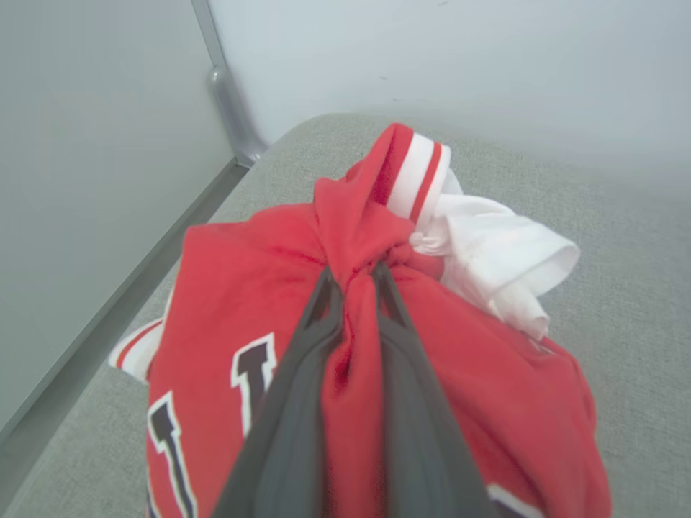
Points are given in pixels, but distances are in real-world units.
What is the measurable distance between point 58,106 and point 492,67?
0.496m

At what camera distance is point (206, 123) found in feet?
1.940

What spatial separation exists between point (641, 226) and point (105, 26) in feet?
1.908

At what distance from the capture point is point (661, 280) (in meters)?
0.248

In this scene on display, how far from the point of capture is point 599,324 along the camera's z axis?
0.752 feet

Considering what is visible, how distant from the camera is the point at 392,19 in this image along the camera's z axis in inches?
17.12

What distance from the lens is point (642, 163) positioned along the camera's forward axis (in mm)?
418

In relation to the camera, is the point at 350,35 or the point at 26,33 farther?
the point at 350,35

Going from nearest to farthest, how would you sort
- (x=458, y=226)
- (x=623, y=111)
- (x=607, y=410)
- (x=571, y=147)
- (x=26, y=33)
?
(x=458, y=226), (x=607, y=410), (x=26, y=33), (x=623, y=111), (x=571, y=147)

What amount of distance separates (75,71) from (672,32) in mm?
622

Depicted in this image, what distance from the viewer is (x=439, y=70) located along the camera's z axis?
17.97 inches

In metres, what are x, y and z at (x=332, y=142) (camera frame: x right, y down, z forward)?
(-0.013, -0.121, 0.365)

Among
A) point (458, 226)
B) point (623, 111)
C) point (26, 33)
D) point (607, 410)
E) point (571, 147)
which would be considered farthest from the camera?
point (571, 147)

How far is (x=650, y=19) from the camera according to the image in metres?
0.309

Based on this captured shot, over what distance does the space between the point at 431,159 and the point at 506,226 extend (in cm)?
4.0

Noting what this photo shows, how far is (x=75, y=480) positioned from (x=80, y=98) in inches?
14.99

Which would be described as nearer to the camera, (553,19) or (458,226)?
(458,226)

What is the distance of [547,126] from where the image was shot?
44.2cm

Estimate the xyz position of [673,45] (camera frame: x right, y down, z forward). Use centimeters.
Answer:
(33.7, -22.0, 31.5)

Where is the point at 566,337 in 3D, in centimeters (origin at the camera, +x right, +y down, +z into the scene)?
(14.8, 5.3, 22.5)

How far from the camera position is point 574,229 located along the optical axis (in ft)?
0.913

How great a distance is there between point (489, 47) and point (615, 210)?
25.1 cm
